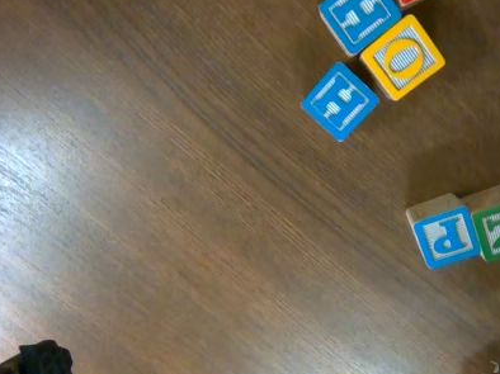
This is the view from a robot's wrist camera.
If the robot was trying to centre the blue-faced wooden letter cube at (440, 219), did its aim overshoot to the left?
yes
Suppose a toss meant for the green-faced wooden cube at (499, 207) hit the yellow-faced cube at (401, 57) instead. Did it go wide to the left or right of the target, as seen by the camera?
left
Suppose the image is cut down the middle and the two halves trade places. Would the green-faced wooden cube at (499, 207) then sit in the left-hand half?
yes
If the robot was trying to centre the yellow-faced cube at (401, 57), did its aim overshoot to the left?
yes
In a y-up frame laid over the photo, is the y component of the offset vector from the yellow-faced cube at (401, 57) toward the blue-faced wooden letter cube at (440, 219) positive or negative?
negative
